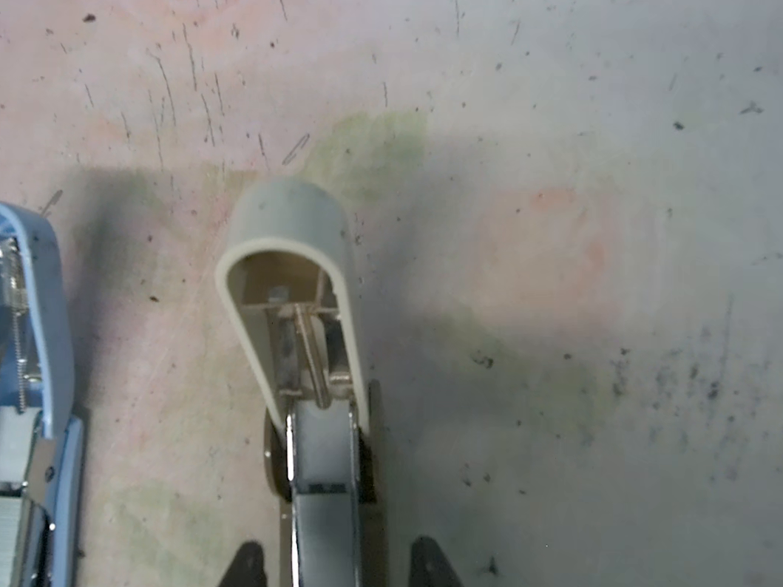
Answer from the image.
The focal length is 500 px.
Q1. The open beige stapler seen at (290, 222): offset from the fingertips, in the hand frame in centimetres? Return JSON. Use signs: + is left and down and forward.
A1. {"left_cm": 0.5, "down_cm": -5.9, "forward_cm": 1.3}

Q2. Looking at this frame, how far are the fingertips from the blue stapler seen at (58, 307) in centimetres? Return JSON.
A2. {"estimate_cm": 9.4}

